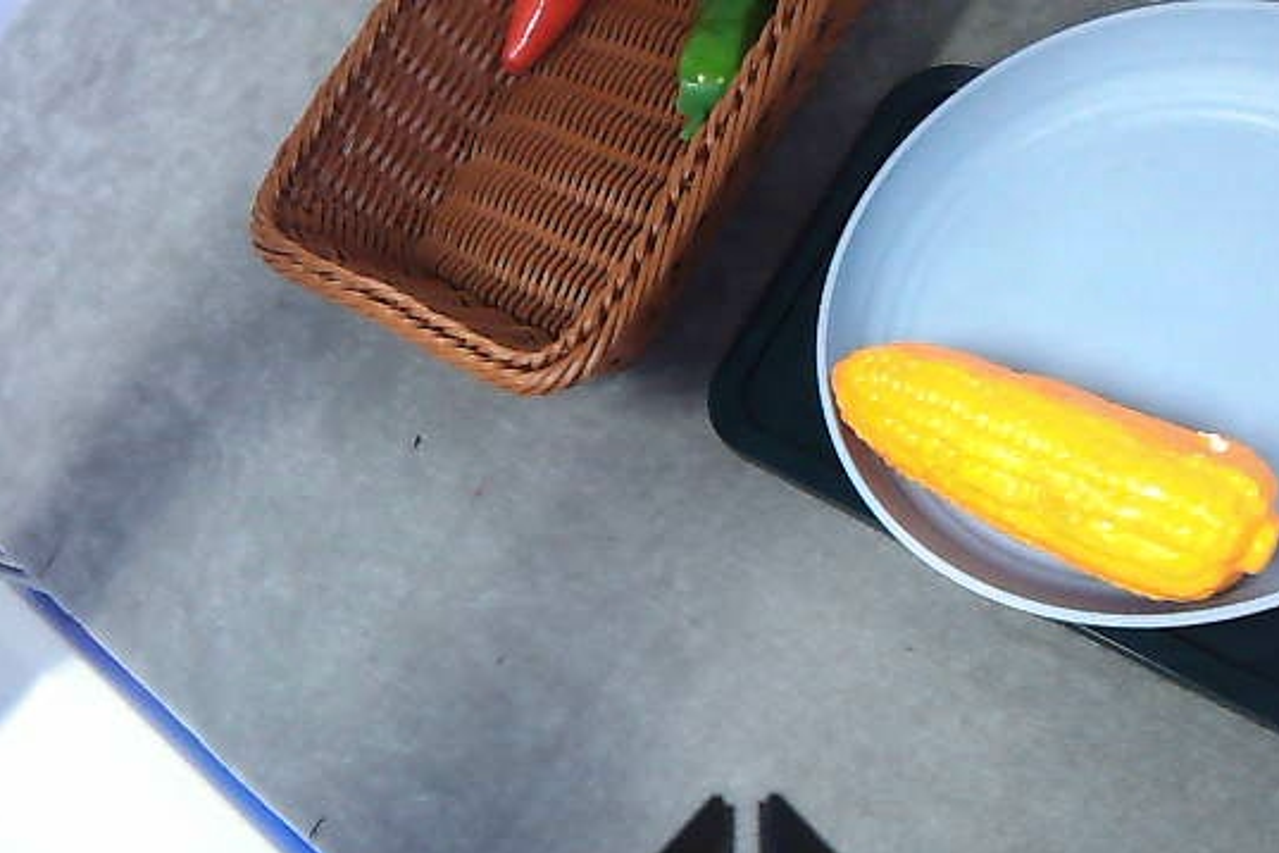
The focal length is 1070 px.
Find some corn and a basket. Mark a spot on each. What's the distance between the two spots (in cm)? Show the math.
Corn: pixel (1056, 468), depth ≈ 29.3 cm
Basket: pixel (520, 215), depth ≈ 44.7 cm
Difference across the image ≈ 21.4 cm
Depth difference = 44.7 - 29.3 = 15.4 cm
Straight-line distance = √(difference across the image² + depth difference²) = √(21.4² + 15.4²) = 26.4 cm
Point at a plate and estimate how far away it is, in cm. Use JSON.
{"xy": [1199, 215], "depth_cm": 34.3}
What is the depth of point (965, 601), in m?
0.340
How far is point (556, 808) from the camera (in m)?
0.372
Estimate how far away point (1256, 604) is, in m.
0.281
